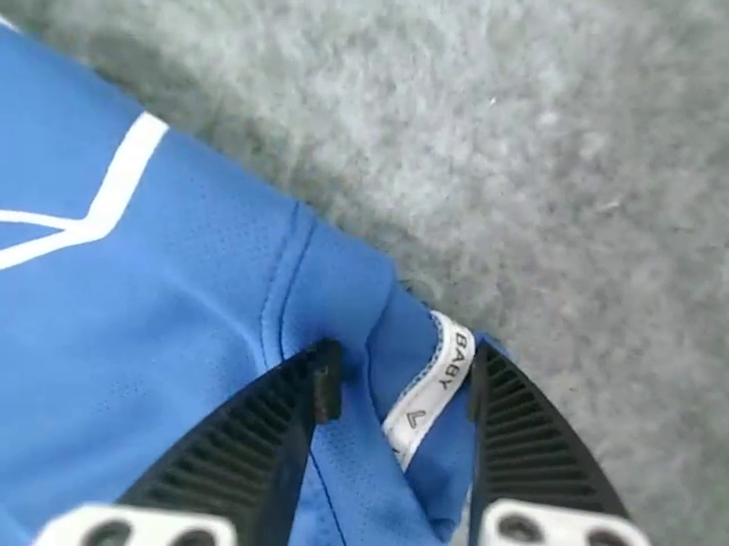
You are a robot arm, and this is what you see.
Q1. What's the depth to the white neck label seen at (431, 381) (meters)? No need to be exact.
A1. 0.13 m

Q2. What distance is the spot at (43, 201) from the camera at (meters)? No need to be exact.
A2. 0.11 m

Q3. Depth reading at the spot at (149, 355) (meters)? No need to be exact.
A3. 0.13 m

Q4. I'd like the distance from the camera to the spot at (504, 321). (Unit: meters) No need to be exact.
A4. 0.13 m

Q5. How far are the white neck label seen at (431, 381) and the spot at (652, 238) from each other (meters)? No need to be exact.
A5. 0.06 m

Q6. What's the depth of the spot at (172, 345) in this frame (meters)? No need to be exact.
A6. 0.13 m

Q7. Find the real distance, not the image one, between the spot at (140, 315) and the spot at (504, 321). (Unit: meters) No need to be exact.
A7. 0.09 m

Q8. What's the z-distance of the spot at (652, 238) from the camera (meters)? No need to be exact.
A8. 0.12 m

